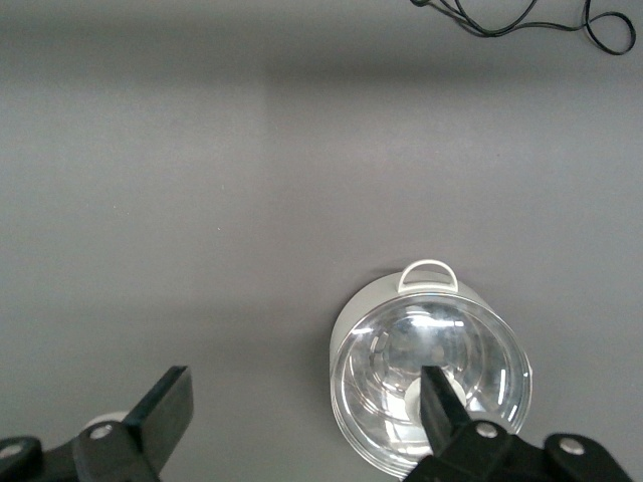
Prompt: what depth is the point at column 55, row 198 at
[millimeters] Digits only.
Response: 586

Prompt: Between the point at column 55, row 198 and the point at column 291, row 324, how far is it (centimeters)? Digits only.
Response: 40.8

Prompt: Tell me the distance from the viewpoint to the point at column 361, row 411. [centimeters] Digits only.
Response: 52.6

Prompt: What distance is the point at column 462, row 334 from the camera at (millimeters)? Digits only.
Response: 553

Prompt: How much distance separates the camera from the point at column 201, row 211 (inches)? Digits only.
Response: 22.9

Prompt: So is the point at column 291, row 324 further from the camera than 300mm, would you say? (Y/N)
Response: Y

